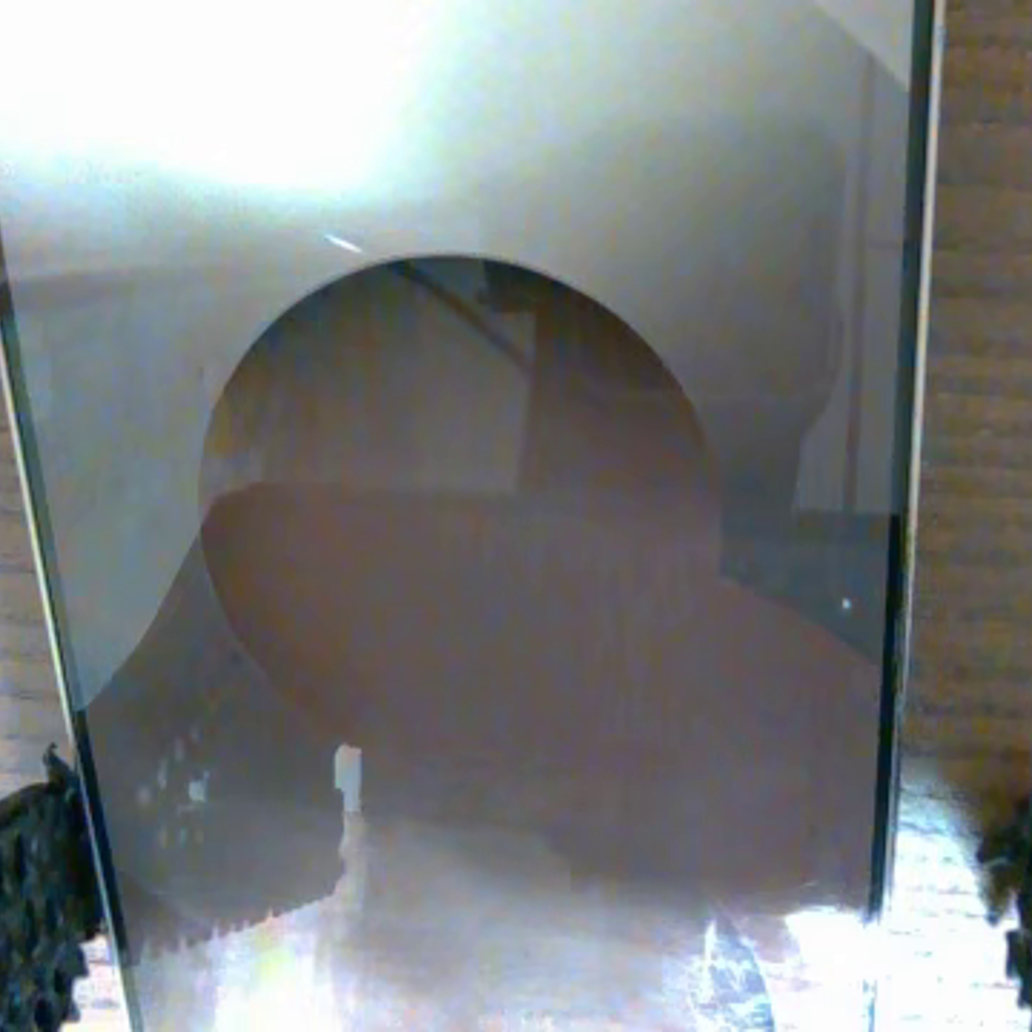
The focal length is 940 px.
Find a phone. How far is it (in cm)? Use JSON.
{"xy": [460, 262], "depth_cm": 7.5}
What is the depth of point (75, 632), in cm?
8.5
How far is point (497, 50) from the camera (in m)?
0.070
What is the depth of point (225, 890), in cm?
9.1
